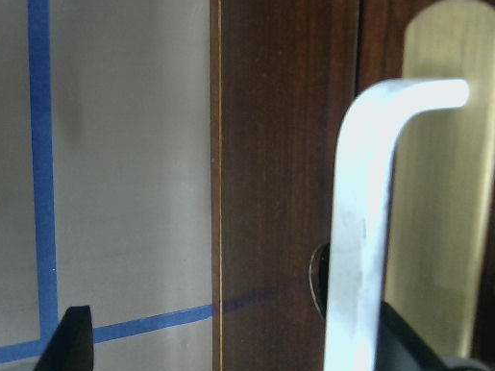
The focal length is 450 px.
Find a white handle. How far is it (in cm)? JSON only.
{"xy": [378, 113], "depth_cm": 11.5}
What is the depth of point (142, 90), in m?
0.256
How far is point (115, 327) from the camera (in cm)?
28.1
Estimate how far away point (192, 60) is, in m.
0.265
